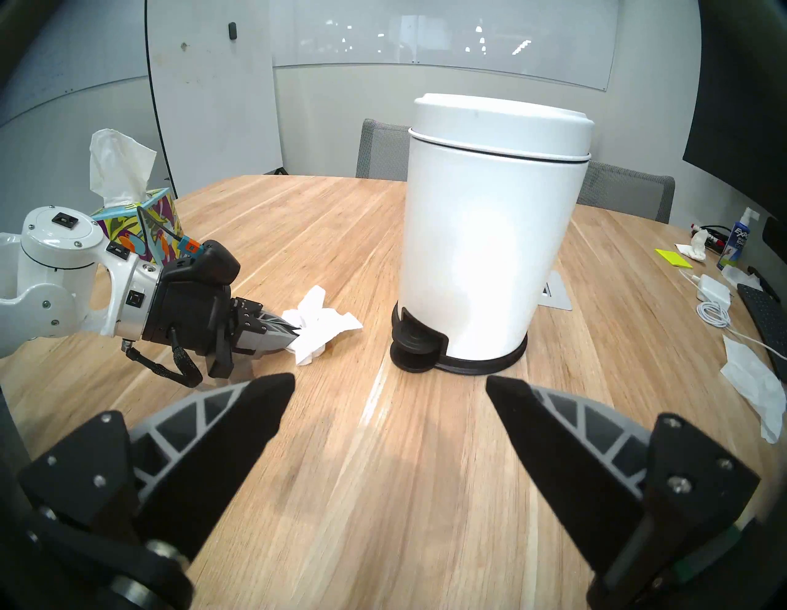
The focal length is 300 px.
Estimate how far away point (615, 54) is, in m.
1.668
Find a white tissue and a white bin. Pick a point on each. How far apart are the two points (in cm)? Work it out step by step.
White tissue: pixel (121, 164), depth ≈ 38.1 cm
White bin: pixel (496, 172), depth ≈ 21.5 cm
Offset in the image plane ≈ 50.3 cm
Depth offset = 38.1 - 21.5 = 16.6 cm
Distance = √(offset in the image plane² + depth offset²) = √(50.3² + 16.6²) = 53.0 cm
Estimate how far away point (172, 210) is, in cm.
48.1
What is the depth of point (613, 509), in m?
0.049
